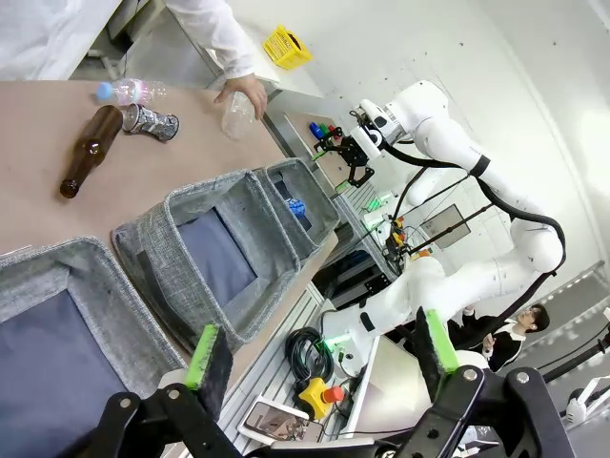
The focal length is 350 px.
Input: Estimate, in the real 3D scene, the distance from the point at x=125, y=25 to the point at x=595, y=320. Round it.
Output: 484 centimeters
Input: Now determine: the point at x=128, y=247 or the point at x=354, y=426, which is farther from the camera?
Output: The point at x=354, y=426
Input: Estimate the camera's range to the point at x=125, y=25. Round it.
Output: 197 centimeters
